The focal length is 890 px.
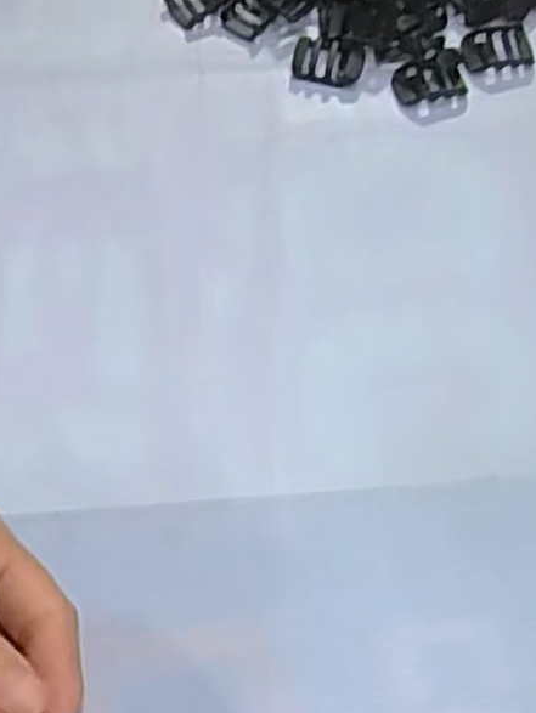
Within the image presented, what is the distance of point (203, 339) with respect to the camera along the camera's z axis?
17.29 inches

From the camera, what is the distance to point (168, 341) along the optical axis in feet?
1.44

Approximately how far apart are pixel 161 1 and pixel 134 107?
7.2 cm

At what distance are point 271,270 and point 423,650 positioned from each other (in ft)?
0.64

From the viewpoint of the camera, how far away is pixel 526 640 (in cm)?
37.1

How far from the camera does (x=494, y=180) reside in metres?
0.47

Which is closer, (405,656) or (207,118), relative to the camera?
(405,656)

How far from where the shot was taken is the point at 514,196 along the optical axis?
46.5cm

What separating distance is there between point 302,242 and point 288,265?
0.01 m

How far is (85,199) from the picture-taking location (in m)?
0.47

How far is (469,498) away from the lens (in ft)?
1.31

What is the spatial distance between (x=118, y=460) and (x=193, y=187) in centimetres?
15.3

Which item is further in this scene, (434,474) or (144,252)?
(144,252)

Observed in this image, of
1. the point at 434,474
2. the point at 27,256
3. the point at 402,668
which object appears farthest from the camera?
the point at 27,256

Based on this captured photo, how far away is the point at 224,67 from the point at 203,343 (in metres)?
0.17

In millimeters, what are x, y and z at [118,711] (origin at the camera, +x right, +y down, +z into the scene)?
(-60, 142, 361)

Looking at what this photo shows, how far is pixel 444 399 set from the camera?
16.62 inches

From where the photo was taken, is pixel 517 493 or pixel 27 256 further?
pixel 27 256

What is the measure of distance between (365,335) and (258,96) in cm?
15.3

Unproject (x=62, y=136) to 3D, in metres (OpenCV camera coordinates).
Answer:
(-0.111, -0.119, 0.488)

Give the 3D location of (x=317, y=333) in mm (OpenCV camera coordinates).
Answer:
(25, -11, 439)

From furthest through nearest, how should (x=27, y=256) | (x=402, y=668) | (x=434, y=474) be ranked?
(x=27, y=256), (x=434, y=474), (x=402, y=668)

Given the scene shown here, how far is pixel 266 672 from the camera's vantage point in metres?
0.37
